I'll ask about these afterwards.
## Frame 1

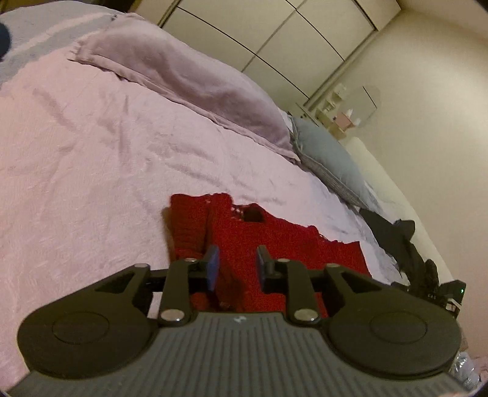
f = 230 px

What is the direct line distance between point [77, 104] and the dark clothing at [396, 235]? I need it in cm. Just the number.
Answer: 119.7
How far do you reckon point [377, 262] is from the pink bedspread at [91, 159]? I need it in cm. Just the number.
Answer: 81.0
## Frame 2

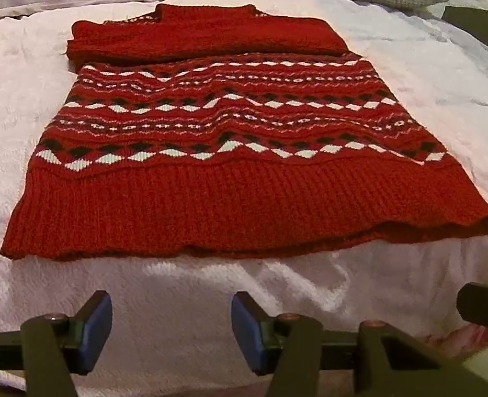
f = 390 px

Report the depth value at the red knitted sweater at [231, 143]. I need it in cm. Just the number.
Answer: 30.6
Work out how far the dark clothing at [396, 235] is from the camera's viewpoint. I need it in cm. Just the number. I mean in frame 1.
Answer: 87.2
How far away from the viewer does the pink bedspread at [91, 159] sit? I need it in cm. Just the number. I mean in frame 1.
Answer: 22.5
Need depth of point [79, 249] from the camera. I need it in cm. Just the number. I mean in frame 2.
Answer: 21.7
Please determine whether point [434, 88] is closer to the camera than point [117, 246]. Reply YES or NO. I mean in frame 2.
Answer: NO
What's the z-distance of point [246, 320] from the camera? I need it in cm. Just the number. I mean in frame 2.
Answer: 11.0
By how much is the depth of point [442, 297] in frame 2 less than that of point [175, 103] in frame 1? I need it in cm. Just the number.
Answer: 17.6
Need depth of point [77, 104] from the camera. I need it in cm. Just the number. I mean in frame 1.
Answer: 25.6
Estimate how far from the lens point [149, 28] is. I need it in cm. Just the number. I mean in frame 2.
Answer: 52.2
